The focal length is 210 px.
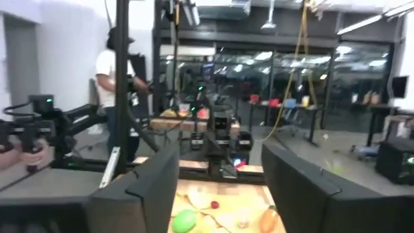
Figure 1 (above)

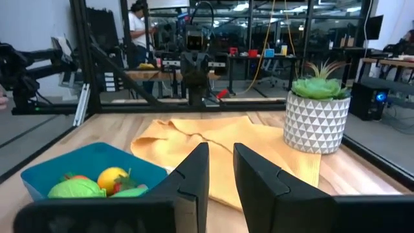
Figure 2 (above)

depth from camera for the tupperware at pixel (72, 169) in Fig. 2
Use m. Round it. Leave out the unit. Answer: 0.4
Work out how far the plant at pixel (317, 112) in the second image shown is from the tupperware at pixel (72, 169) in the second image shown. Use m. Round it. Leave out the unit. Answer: 0.5
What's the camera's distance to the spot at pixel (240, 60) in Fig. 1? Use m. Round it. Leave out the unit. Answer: 4.7
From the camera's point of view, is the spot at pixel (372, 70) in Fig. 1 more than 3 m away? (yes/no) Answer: yes
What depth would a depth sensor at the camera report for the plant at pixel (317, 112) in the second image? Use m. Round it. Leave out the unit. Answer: 0.4
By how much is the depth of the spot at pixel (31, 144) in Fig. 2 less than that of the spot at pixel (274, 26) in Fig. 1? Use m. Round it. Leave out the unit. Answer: 4.0
